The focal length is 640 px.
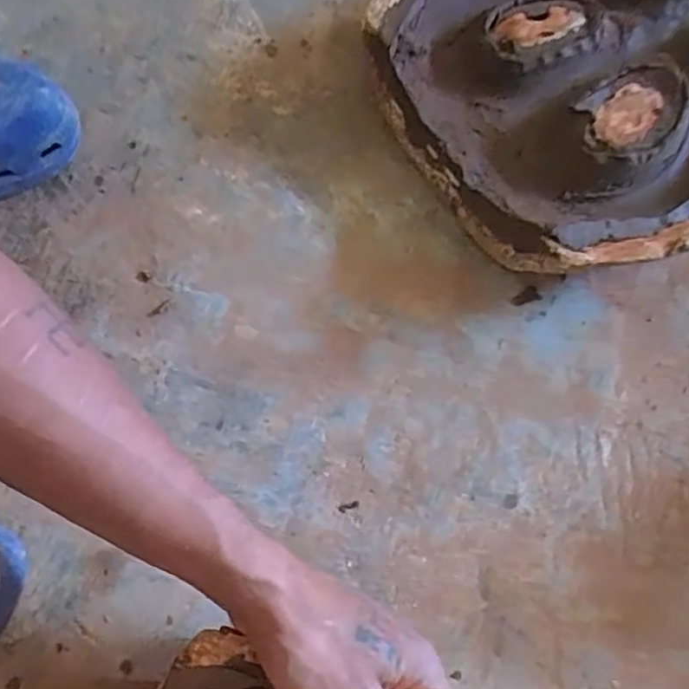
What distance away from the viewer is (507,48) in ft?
1.488

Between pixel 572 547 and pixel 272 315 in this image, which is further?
pixel 272 315

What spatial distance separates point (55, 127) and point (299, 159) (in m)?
0.171

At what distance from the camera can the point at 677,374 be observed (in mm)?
441

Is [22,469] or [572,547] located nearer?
[22,469]

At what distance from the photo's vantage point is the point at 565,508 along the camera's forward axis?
15.99 inches

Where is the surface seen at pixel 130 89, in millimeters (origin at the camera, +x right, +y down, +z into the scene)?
(-168, -197, 515)

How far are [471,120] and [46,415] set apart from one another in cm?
33.7

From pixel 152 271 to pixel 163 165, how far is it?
0.086 meters

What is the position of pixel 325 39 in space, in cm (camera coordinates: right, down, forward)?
(-1.5, -23.7, 52.6)

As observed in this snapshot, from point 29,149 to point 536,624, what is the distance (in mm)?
457

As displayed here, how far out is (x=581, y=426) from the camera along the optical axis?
0.427 metres

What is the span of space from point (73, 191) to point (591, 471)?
419 millimetres

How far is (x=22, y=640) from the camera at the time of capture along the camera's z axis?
1.207ft

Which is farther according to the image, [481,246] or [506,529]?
[481,246]

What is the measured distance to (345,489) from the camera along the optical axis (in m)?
0.408

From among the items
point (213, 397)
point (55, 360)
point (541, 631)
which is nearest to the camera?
point (55, 360)

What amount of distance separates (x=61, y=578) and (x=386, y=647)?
21.8 cm

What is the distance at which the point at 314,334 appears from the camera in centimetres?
44.6

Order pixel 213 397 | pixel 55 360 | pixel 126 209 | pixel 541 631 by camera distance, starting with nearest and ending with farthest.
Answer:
1. pixel 55 360
2. pixel 541 631
3. pixel 213 397
4. pixel 126 209

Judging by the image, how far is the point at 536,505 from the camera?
16.00 inches

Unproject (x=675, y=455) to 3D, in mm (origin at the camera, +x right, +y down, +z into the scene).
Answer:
(219, 75, 421)

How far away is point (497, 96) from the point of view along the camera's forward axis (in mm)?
456
